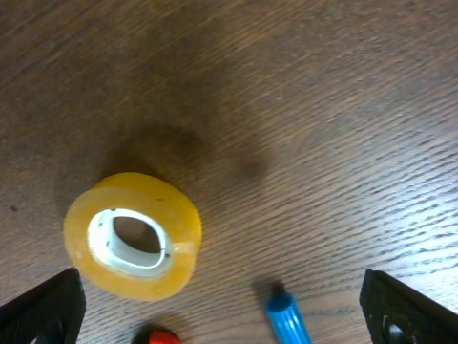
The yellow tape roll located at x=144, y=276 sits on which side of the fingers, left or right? left
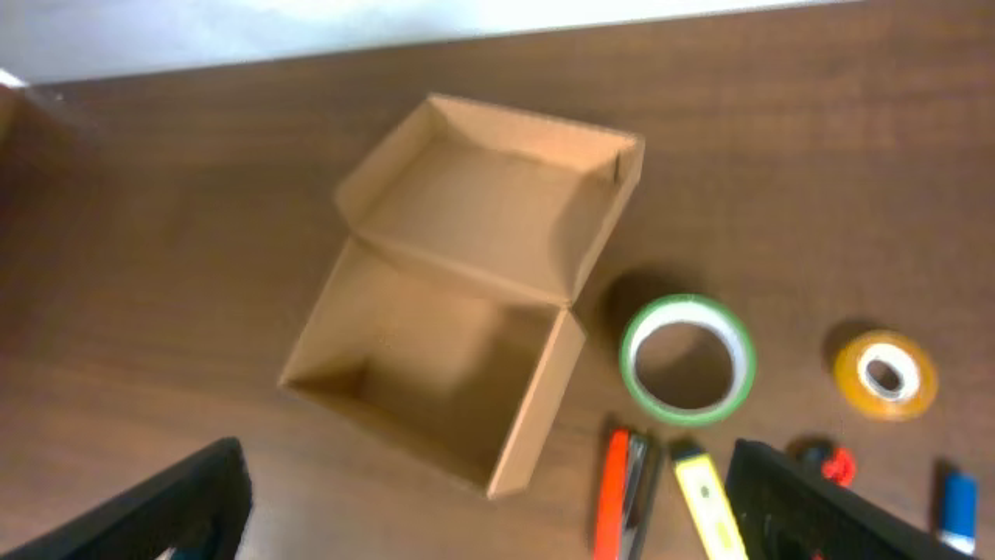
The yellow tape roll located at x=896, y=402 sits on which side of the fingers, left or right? right
